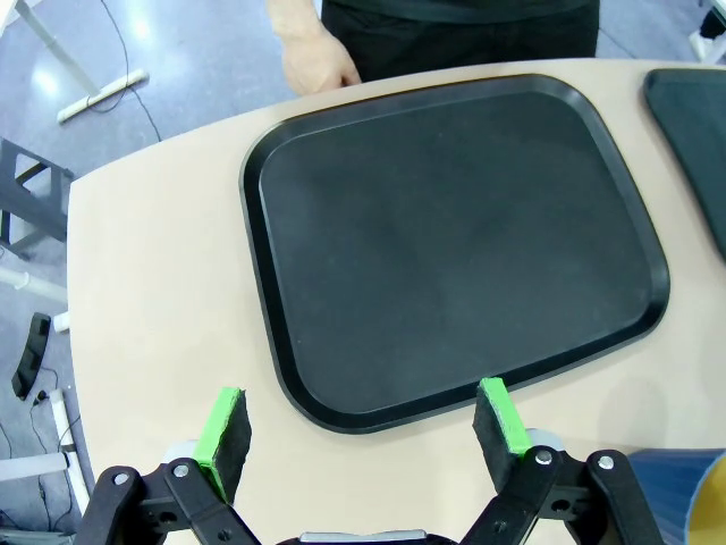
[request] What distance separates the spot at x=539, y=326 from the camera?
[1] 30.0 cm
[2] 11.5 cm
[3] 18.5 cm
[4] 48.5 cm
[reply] 1
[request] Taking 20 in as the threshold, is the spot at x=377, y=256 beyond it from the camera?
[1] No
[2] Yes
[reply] 1
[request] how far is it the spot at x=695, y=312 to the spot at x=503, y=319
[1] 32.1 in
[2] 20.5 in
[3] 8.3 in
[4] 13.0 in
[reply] 3
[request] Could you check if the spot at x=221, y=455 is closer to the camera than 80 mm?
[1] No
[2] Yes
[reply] 1
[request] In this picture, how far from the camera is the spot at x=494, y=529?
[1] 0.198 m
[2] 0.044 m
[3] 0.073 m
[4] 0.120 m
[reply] 3
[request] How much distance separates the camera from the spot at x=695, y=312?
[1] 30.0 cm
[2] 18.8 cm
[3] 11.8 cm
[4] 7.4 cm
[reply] 1
